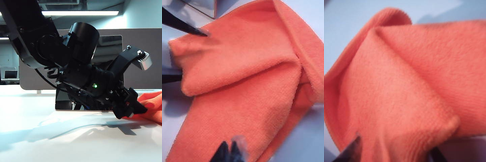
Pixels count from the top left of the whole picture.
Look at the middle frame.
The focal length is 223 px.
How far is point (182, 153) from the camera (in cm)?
21.1
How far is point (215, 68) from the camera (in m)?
0.222
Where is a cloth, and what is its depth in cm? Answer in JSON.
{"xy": [253, 84], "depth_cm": 21.6}
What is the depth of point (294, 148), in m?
0.235
